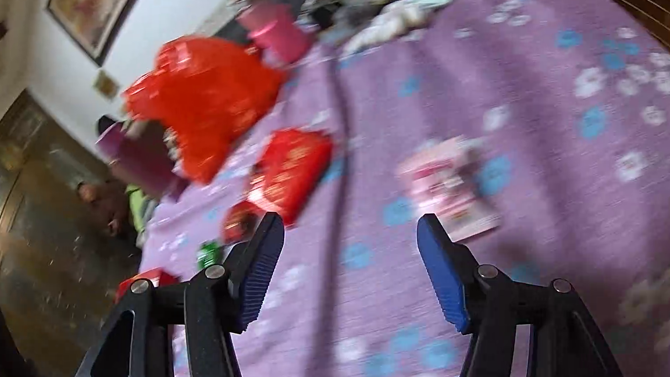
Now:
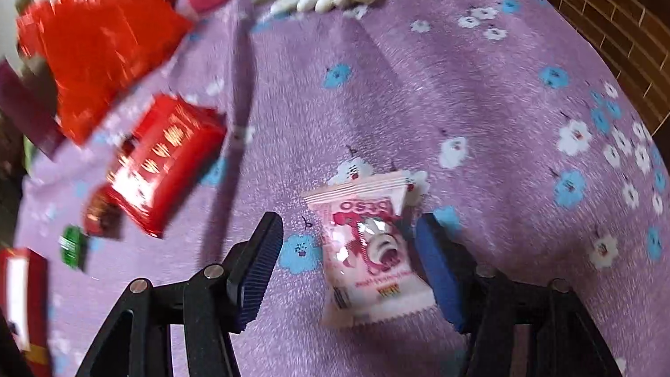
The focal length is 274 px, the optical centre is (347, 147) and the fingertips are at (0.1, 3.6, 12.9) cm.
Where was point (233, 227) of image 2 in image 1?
[349, 206]
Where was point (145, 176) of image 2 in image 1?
[277, 187]
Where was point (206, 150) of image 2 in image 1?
[323, 159]
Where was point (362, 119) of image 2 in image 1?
[433, 111]
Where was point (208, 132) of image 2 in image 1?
[322, 147]
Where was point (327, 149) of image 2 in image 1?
[412, 137]
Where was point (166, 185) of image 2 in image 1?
[295, 189]
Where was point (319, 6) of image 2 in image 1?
[384, 38]
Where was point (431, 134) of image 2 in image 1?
[480, 109]
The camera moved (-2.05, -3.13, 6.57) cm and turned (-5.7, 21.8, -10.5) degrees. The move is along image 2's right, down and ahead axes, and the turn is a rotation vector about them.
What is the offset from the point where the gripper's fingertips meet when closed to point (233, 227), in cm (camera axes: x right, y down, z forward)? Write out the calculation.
Match in image 1: (349, 206)
Lens distortion: too large to triangulate
Depth: about 15.7 cm
Right of the camera: about -7.2 cm
Down from the camera: about 5.1 cm
Offset = (right, down, depth) - fingertips = (-7.2, 5.1, 15.7) - (0.1, 3.6, 12.9) = (-7.3, 1.5, 2.8) cm
Would the fingertips close on that exact spot? no
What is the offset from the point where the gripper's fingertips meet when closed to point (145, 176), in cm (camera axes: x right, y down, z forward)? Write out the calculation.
Match in image 1: (277, 187)
Lens distortion: too large to triangulate
Depth: about 16.3 cm
Right of the camera: about -15.1 cm
Down from the camera: about 2.2 cm
Offset = (right, down, depth) - fingertips = (-15.1, 2.2, 16.3) - (0.1, 3.6, 12.9) = (-15.2, -1.4, 3.4) cm
Would the fingertips close on that exact spot? no
